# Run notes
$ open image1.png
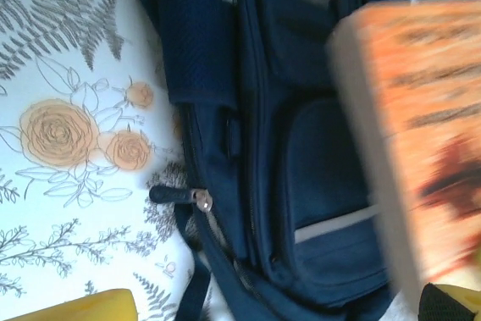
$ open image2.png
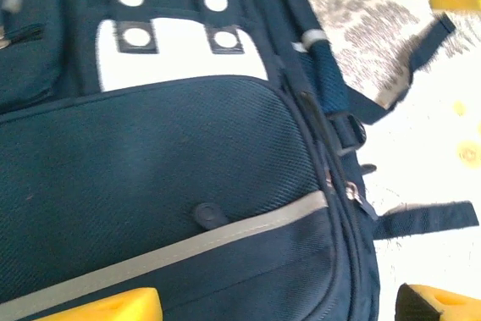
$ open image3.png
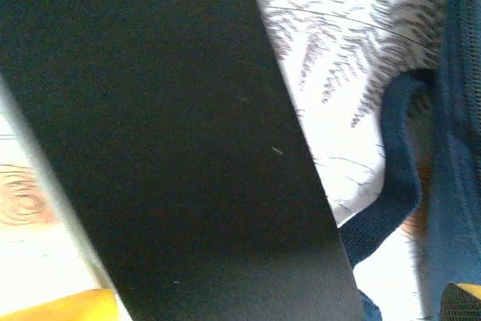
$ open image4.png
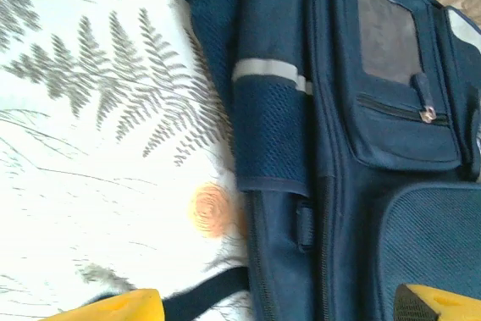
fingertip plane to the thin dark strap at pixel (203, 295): 9.8 cm
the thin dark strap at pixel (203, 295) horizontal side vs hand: Left
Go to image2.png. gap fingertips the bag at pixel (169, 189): 10.0 cm
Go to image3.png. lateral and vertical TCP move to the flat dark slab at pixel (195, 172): Left by 2.6 cm and up by 3.0 cm
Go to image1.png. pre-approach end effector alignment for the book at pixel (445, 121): Right by 9.2 cm and up by 2.2 cm
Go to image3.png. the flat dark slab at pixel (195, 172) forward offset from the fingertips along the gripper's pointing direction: 2.2 cm
